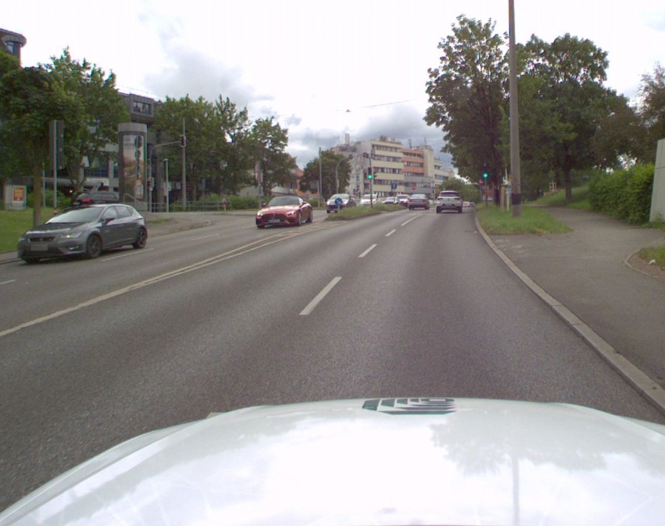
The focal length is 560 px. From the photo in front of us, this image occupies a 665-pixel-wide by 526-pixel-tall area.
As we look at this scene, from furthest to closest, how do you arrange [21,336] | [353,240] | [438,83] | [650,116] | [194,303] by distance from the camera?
1. [438,83]
2. [650,116]
3. [353,240]
4. [194,303]
5. [21,336]

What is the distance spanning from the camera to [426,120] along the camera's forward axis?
1241 inches

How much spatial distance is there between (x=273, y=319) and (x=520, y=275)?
15.6 ft

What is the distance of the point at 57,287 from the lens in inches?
400

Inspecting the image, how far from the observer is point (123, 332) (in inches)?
261

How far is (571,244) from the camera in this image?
1385 cm

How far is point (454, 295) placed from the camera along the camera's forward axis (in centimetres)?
804

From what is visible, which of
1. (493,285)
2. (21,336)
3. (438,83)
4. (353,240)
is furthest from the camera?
(438,83)

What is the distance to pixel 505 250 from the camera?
529 inches

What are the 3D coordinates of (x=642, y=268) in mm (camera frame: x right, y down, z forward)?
(5325, 118, 9134)

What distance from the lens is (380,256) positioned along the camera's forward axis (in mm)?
12897

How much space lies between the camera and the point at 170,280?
1009cm

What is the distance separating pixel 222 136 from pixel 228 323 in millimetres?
67005

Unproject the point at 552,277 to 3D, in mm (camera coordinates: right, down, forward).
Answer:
(3678, 236, 9061)

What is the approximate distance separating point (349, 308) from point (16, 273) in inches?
351

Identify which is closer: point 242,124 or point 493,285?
point 493,285

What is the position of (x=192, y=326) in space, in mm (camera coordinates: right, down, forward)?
(-1546, 670, 6822)

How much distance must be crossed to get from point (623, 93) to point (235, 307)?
40.3m

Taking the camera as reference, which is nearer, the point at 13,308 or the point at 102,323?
the point at 102,323

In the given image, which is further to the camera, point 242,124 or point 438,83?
point 242,124

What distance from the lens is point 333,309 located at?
7.40 meters

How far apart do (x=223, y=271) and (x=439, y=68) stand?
24.3m

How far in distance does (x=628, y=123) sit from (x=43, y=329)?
29711mm
